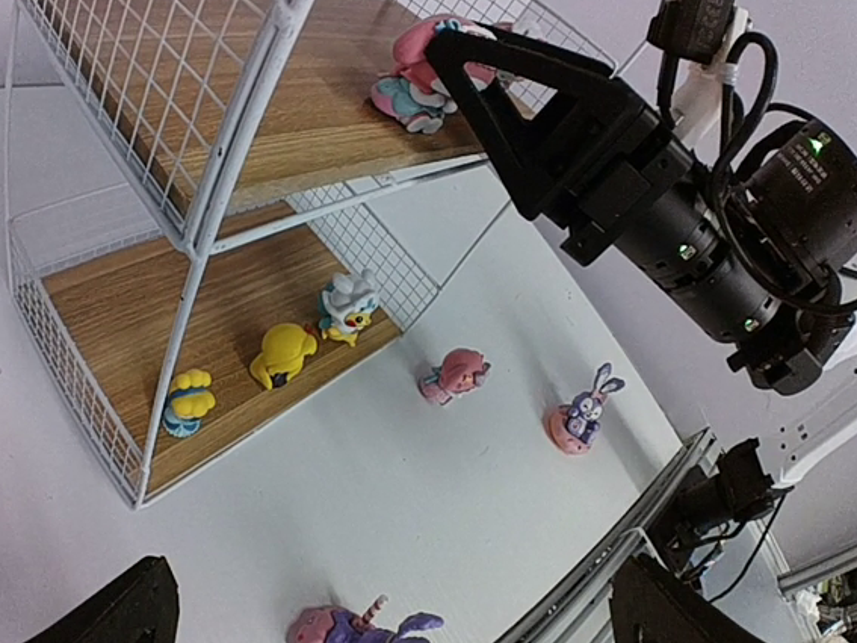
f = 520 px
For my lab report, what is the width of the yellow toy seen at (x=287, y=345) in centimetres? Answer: 3.5 cm
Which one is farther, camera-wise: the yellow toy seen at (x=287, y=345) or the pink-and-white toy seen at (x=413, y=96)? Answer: The yellow toy
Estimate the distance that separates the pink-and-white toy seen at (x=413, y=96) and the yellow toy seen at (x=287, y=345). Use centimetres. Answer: 20.6 cm
